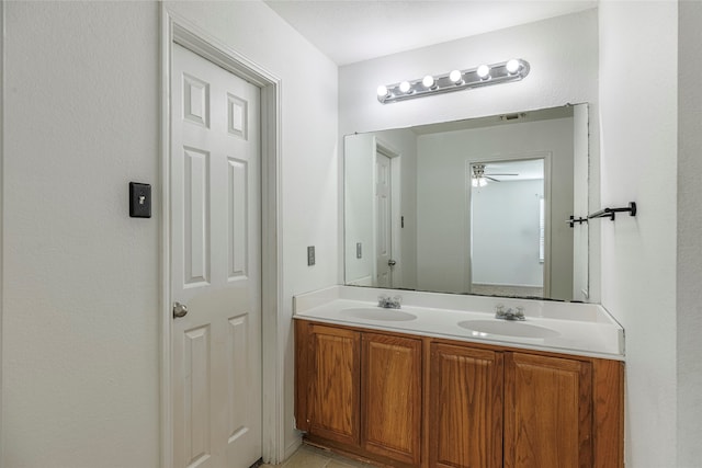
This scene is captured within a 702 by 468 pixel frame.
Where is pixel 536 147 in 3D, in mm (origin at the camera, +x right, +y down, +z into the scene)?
(1066, -497, 2027)

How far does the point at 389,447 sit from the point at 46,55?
2076mm

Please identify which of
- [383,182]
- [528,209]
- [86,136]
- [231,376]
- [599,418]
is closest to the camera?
[86,136]

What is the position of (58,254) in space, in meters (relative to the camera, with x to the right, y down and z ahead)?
(-0.84, 0.06, 1.02)

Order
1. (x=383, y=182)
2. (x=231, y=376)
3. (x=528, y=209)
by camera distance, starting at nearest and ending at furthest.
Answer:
(x=231, y=376) < (x=528, y=209) < (x=383, y=182)

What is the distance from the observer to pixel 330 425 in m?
1.96

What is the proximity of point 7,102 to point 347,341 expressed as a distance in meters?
1.62

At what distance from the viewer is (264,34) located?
1829 millimetres

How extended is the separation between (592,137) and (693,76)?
49.3 inches

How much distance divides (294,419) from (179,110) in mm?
1750

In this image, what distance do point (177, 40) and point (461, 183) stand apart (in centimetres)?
169

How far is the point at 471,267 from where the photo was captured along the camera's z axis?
220cm

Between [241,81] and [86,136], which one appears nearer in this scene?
[86,136]

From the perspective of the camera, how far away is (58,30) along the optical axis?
1017 mm

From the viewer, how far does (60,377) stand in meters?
1.03

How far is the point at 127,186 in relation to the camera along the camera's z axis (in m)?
1.20

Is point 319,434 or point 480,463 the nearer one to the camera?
point 480,463

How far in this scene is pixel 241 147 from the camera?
1.82 metres

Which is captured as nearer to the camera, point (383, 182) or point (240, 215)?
point (240, 215)

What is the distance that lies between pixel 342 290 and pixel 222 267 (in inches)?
38.6

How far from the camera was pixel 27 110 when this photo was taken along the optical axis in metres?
0.95

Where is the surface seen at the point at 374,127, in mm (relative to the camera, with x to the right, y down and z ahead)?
(161, -725, 2410)

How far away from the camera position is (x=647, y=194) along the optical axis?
0.99 meters
